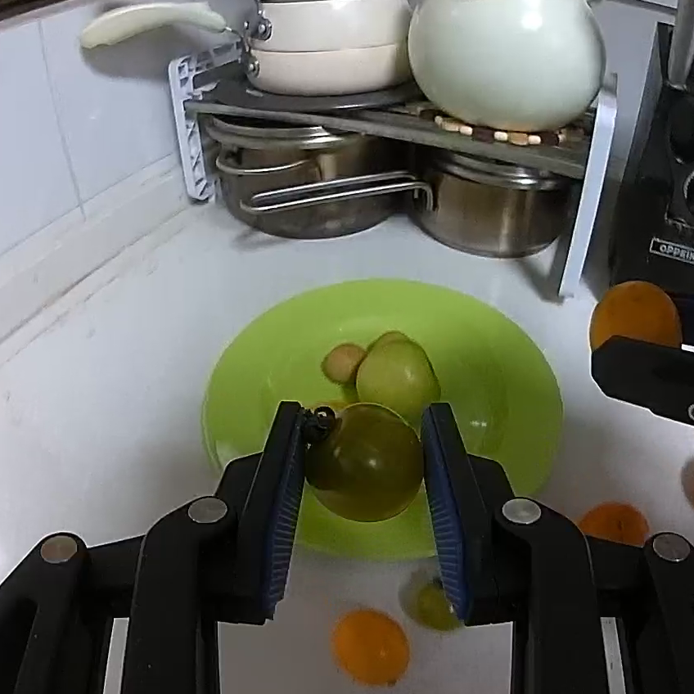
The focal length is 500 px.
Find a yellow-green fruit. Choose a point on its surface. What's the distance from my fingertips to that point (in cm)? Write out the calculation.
Where the fingertips would meet: pixel (362, 419), depth ~ 13.1 cm
Yellow-green fruit: pixel (394, 377), depth ~ 27.7 cm
Ahead = object depth - fingertip depth = 27.7 - 13.1 = 14.6 cm
Right of the fingertips ~ 1.7 cm
Down from the fingertips ~ 1.5 cm
Distance = sqrt(ahead**2 + right**2 + down**2) = sqrt(14.6**2 + 1.7**2 + 1.5**2) = 14.8 cm
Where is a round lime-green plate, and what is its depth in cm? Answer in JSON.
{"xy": [498, 385], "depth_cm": 31.5}
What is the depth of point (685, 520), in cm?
23.1
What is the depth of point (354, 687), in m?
0.177
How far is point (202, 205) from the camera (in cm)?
53.7
